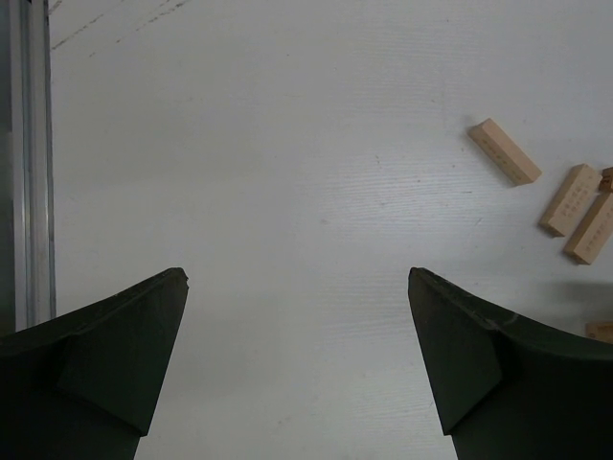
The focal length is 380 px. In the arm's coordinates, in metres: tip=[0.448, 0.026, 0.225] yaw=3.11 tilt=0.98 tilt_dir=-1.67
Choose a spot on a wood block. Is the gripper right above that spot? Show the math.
Wood block: at (488, 136)
Spot straight below the gripper: (283, 270)
Error right in the picture ≈ 0.196 m
Error up in the picture ≈ 0.126 m
Picture right, in the arm's axes = (cos(yaw), sin(yaw)) = (cos(3.11), sin(3.11)) = (-1.000, 0.032)
Picture up, in the arm's axes = (-sin(yaw), cos(yaw)) = (-0.032, -1.000)
Move = error right × picture right + error up × picture up = 0.196 × (-1.000, 0.032) + 0.126 × (-0.032, -1.000) = (-0.200, -0.120) m
Goal = tip + move = (0.448, 0.026) + (-0.200, -0.120) = (0.248, -0.094) m
Length of the move = √((-0.200)² + (-0.120)²) = 0.233 m
Lined up (within 0.02 m)? 0.233 ≥ 0.02, so no
